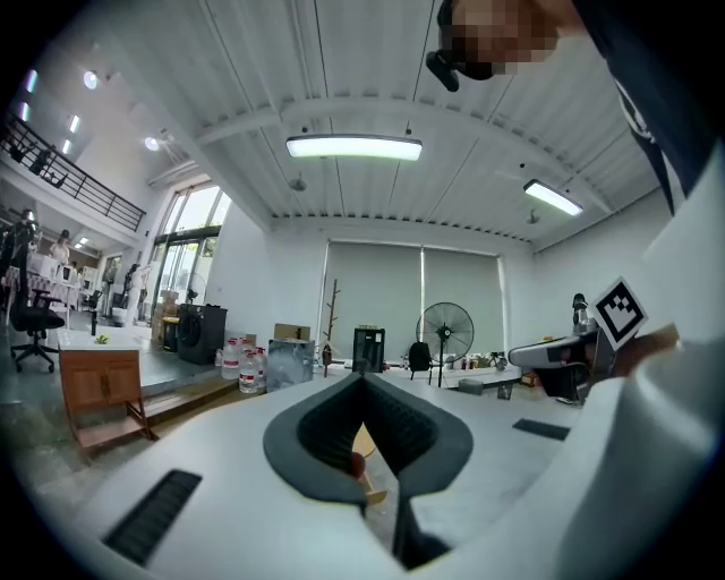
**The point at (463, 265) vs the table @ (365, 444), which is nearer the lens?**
The nearer one is the table @ (365, 444).

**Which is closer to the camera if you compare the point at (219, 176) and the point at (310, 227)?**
That's the point at (219, 176).

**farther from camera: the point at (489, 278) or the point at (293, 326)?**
The point at (489, 278), it's more distant.

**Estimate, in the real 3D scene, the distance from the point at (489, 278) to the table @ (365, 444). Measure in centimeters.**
About 369 cm apart.

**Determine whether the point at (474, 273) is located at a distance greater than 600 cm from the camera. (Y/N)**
N

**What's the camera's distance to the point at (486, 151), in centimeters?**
136 cm, roughly.

